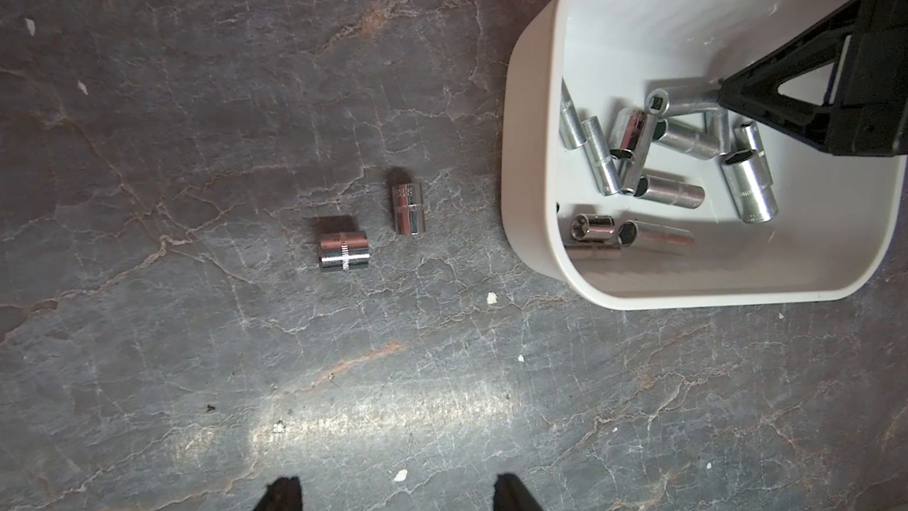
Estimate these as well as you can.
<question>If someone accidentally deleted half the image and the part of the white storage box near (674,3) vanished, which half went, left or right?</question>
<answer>right</answer>
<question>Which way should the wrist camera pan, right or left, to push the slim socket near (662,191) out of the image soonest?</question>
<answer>left</answer>
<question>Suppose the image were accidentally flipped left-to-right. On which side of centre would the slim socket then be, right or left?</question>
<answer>left</answer>
